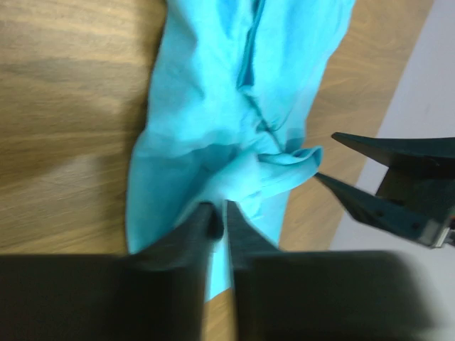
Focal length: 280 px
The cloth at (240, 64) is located 10.1 cm from the end effector's fingertips.
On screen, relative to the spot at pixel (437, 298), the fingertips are higher.
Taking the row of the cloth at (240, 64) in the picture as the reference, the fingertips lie below it.
